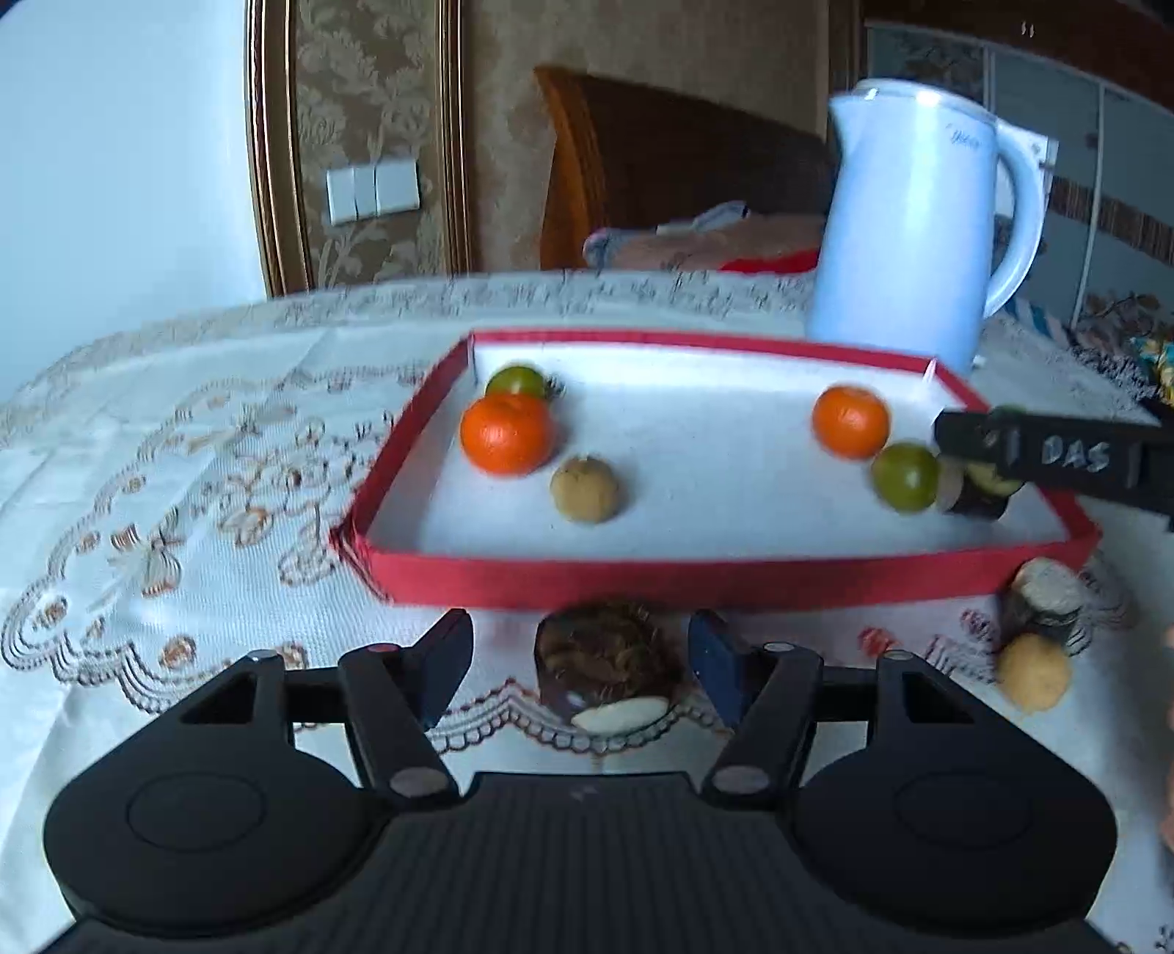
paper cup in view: false
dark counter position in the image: not in frame
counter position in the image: (183, 470)
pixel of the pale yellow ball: (1034, 672)
